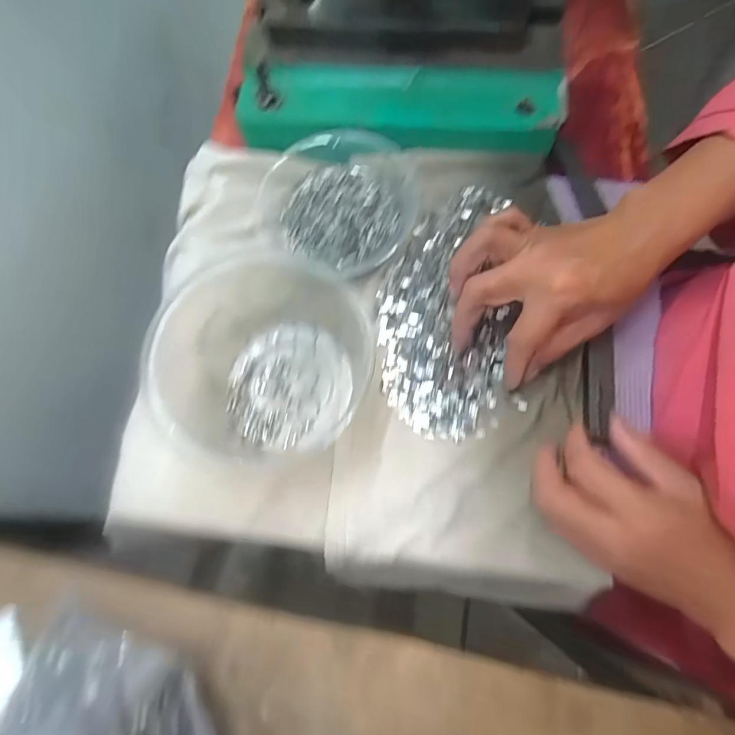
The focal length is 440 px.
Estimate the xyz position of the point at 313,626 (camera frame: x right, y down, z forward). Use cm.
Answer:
(-3.2, 15.3, 26.1)

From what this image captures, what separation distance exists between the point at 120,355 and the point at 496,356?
49.4 cm

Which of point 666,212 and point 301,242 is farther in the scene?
point 301,242

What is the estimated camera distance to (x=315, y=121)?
1.183 feet

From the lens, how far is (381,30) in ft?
1.127

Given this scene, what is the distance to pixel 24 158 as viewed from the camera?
0.528 m

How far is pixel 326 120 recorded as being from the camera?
0.360 meters

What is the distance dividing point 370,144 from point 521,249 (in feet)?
0.534

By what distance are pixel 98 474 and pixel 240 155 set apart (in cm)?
42.2

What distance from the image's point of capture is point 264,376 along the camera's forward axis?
35.0 cm

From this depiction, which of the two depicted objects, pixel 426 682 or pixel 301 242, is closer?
pixel 426 682

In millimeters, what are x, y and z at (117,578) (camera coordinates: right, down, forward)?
(-157, 132, 278)

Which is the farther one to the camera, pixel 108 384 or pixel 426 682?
pixel 108 384

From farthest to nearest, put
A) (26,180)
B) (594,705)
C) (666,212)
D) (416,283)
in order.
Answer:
(26,180)
(416,283)
(666,212)
(594,705)

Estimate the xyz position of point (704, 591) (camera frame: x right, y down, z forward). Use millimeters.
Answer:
(178, 118, 234)

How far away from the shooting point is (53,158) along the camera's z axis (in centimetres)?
54.2

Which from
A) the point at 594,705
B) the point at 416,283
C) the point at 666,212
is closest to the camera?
the point at 594,705

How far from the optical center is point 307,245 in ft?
1.151

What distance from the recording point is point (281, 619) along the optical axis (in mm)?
264

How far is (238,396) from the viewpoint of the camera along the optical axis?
34.5cm

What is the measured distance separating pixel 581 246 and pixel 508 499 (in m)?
0.167

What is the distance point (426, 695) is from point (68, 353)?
0.557m

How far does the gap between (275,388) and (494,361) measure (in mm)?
168
